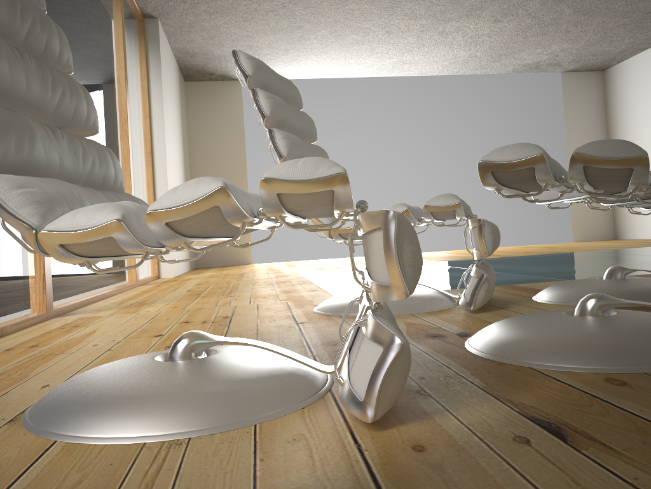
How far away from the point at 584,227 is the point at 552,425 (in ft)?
26.6

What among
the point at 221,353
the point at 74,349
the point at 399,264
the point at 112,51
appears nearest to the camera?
the point at 399,264

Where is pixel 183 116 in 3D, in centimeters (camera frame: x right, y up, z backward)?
(-176, 137, -699)

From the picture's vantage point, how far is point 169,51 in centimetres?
600

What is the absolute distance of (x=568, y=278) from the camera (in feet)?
9.03

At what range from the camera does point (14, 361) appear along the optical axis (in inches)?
57.8

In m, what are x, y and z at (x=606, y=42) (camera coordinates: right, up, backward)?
(3.45, 2.26, -6.91)

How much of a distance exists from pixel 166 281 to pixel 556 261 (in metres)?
3.10

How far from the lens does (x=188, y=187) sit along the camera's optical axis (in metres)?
0.79

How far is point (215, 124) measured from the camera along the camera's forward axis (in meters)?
7.45

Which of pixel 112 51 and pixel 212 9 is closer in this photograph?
pixel 112 51

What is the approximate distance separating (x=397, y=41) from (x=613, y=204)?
15.5 feet

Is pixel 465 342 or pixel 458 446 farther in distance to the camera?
pixel 465 342

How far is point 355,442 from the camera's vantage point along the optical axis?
732mm

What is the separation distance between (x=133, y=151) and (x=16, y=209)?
3925 mm

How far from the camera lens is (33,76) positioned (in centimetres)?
105

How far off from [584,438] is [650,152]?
25.6ft

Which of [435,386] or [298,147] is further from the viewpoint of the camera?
[298,147]

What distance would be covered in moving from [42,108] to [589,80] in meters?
8.51

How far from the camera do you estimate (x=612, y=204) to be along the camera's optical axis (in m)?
2.14

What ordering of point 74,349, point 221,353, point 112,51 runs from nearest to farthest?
point 221,353, point 74,349, point 112,51

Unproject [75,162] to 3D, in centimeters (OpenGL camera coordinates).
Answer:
(-48, 12, -108)

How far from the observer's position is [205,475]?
66 cm
